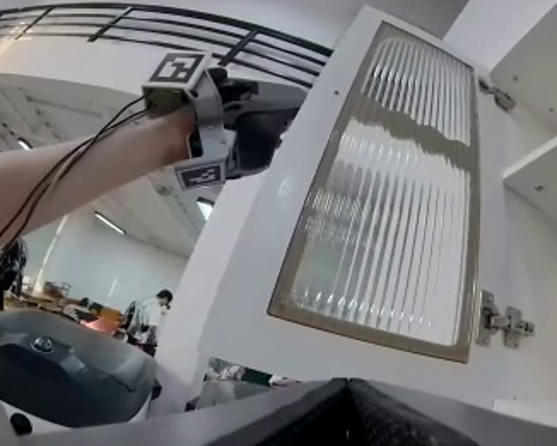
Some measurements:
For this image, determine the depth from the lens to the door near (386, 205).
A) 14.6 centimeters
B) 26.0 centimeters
B
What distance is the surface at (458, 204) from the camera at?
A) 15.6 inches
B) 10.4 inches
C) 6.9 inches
B
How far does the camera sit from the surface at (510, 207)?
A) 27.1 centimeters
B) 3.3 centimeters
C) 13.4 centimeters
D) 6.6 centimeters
A
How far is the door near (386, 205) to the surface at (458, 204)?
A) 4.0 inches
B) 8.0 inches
A
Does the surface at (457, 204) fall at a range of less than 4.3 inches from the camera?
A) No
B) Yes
A
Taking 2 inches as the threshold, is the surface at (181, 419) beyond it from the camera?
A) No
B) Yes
B
